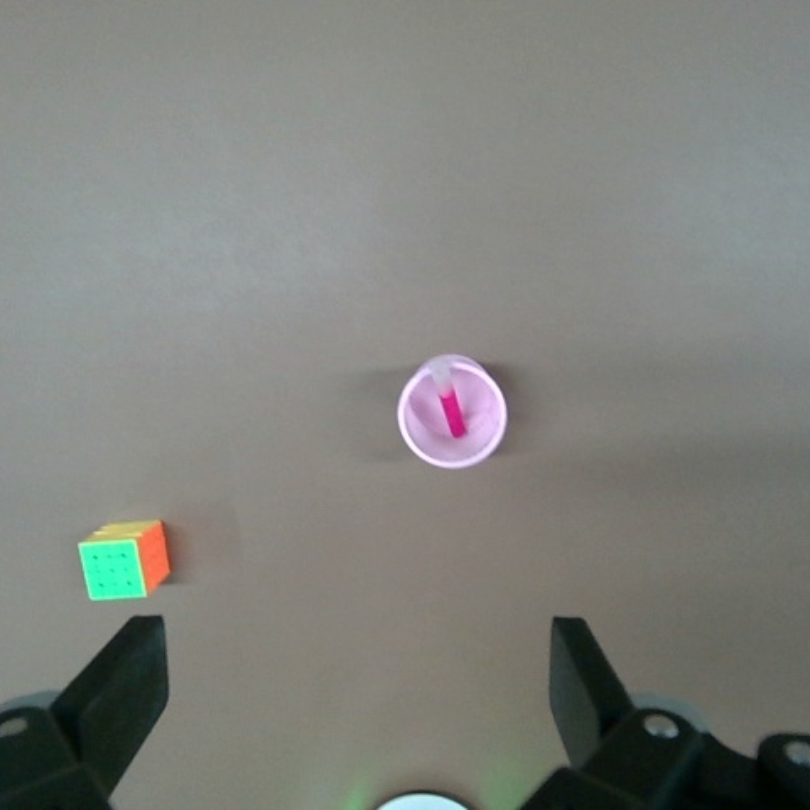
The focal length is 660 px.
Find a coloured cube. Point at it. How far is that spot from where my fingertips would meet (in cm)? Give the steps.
Where the fingertips would meet: pixel (358, 659), depth: about 16.4 cm
Coloured cube: pixel (122, 557), depth: about 63.3 cm
Ahead = object depth - fingertip depth = 63.3 - 16.4 = 46.9 cm
Right of the fingertips: about -25.9 cm
Down from the fingertips: about 7.9 cm
Total distance = sqrt(ahead^2 + right^2 + down^2) = sqrt(46.9^2 + (-25.9)^2 + 7.9^2) = 54.2 cm
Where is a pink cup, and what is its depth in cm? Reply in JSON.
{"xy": [446, 451], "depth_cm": 58.9}
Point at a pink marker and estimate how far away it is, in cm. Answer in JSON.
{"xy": [441, 370], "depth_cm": 55.2}
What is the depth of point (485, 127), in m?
0.597
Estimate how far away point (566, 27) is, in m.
0.577
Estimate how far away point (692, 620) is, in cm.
66.4
